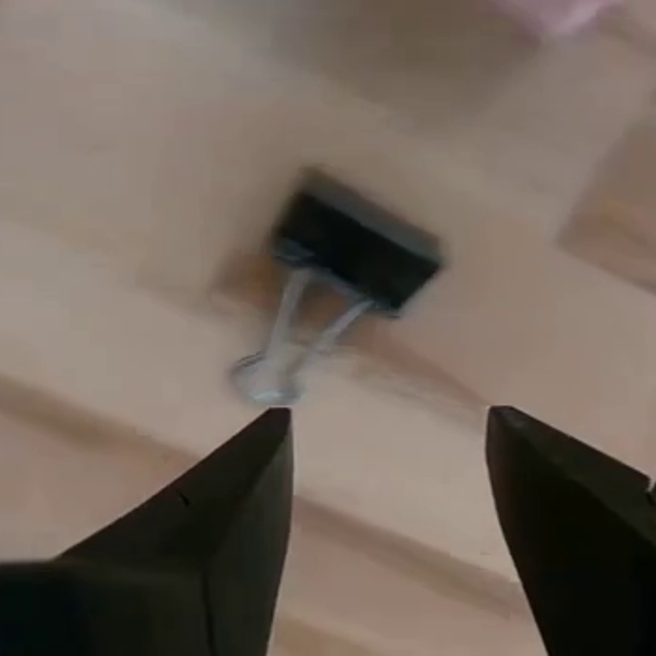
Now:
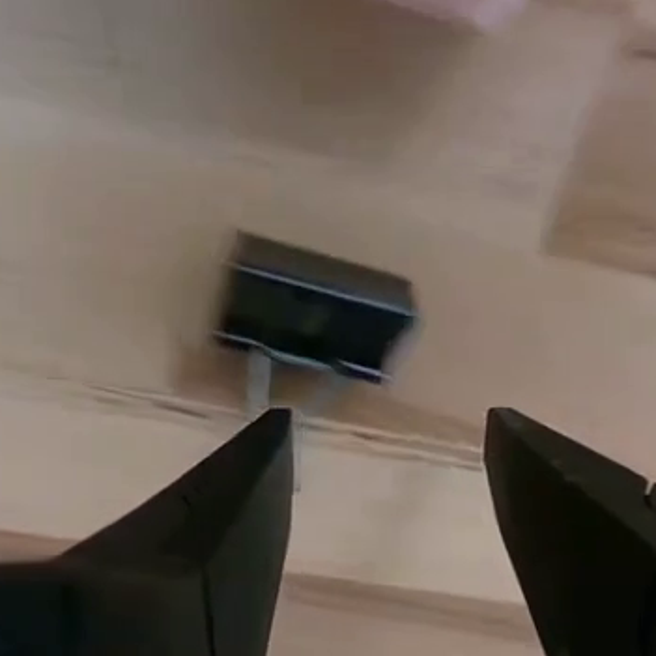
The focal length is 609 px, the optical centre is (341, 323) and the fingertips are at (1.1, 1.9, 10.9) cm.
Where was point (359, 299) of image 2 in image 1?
[399, 244]
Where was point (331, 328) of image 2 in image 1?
[366, 264]
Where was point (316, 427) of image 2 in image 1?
[327, 352]
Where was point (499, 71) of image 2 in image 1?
[553, 80]
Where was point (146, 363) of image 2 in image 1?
[200, 261]
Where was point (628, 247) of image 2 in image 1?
[626, 257]
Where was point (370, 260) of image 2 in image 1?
[413, 215]
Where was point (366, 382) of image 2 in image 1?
[381, 317]
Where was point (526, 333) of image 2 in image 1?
[524, 309]
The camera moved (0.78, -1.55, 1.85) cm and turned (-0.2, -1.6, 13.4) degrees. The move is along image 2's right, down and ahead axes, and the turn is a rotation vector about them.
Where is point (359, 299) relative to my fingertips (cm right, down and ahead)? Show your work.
Same point in image 1: (399, 244)
Lens distortion: small
With the camera's turn undone = (399, 244) rotated by (0.2, 1.6, -13.4) degrees = (396, 228)
Shift in y = 228 - 299 = -71 px
Pixels from centre = 228 - 323 = -95 px
Depth = (focal length * move down - pixels from centre * move ahead) / shift = (609 * (-1.55) - (-95) * 1.85) / (-71) = (-943.95 - (-175.75)) / (-71) = -768.2 / (-71) = 10.8 cm
Right of the camera = (x - centre x) * depth / focal length = (359 - 341) * 10.8 / 609 = 0.3 cm
Down from the camera = (y - centre y) * depth / focal length = (299 - 323) * 10.8 / 609 = -0.4 cm
From the fingertips = (right, down, depth) - fingertips = (0.3, -0.4, 10.8) - (1.1, 1.9, 10.9) = (-0.8, -2.3, -0.1) cm
Between the fingers? no
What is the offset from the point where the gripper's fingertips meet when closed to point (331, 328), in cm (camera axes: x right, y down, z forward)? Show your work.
Same point in image 1: (366, 264)
Lens distortion: small
With the camera's turn undone = (366, 264) rotated by (0.2, 1.6, -13.4) degrees = (368, 256)
Shift in y = 256 - 328 = -72 px
Pixels from centre = 256 - 323 = -67 px
Depth = (focal length * move down - pixels from centre * move ahead) / shift = (609 * (-1.55) - (-67) * 1.85) / (-72) = (-943.95 - (-123.95)) / (-72) = -820 / (-72) = 11.4 cm
Right of the camera = (x - centre x) * depth / focal length = (331 - 341) * 11.4 / 609 = -0.2 cm
Down from the camera = (y - centre y) * depth / focal length = (328 - 323) * 11.4 / 609 = 0.1 cm
From the fingertips = (right, down, depth) - fingertips = (-0.2, 0.1, 11.4) - (1.1, 1.9, 10.9) = (-1.3, -1.8, 0.5) cm
Between the fingers? maybe
